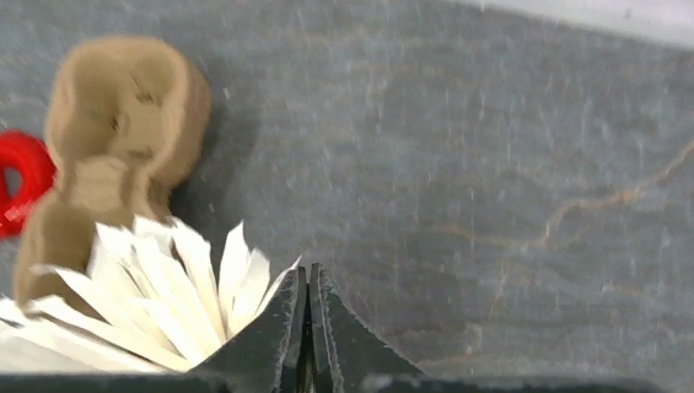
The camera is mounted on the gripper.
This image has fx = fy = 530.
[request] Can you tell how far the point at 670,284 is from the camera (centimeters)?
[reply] 36.7 cm
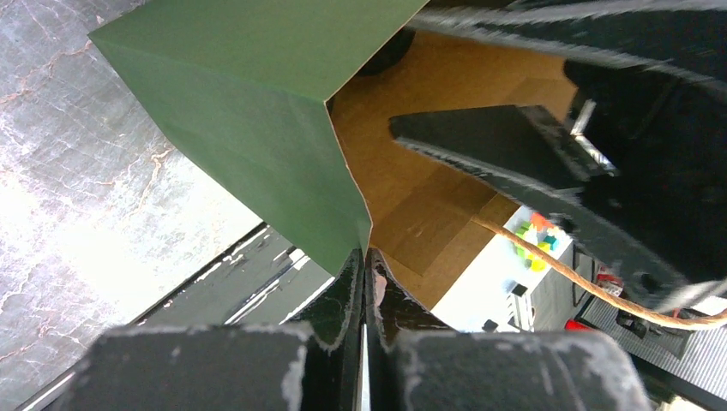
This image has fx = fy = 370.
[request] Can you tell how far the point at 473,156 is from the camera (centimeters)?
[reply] 14.6 cm
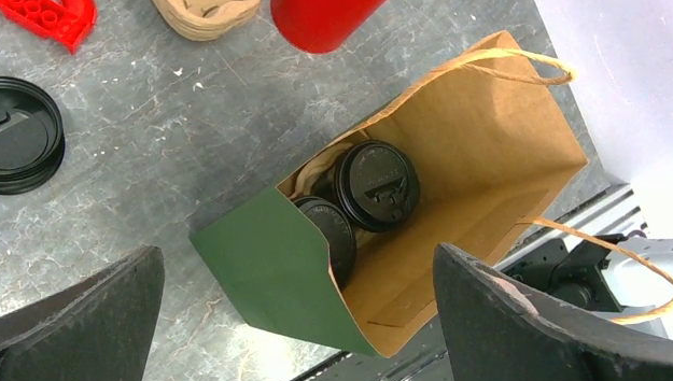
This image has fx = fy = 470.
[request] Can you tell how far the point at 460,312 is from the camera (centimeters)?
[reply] 12.5 cm
